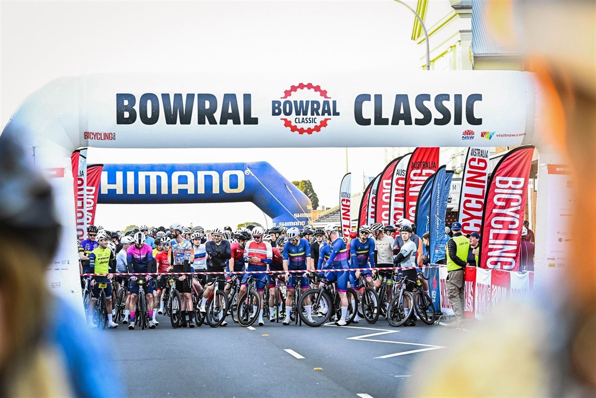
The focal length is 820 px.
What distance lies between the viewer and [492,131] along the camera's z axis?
370 inches

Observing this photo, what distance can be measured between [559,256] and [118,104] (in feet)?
27.0

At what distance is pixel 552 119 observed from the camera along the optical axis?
1.20 metres

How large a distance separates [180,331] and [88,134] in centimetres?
743

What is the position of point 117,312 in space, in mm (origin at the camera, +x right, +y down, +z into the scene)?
(-3793, 2395, 17328)

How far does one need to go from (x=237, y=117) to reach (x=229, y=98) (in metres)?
0.22

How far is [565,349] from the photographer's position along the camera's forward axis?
1148 millimetres

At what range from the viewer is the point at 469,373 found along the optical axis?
1189 millimetres

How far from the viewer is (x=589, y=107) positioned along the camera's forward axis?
3.80 ft

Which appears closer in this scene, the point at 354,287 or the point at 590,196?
the point at 590,196

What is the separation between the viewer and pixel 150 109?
9172 millimetres

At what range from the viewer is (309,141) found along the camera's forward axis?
9.60 metres

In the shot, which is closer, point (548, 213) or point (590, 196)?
point (590, 196)

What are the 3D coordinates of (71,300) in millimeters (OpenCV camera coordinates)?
(-364, 162, 1320)

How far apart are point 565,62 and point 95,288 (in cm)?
1571

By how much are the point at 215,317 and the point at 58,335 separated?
50.2ft

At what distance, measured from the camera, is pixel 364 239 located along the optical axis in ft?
55.0

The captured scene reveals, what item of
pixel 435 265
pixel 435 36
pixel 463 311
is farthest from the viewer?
pixel 435 36

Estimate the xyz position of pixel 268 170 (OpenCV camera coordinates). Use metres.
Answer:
(-1.15, -1.10, 32.50)

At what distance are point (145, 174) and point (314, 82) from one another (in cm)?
2369

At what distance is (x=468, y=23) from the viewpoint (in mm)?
1986

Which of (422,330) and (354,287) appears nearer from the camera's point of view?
(422,330)

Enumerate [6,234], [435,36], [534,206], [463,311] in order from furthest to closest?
[435,36] → [534,206] → [463,311] → [6,234]
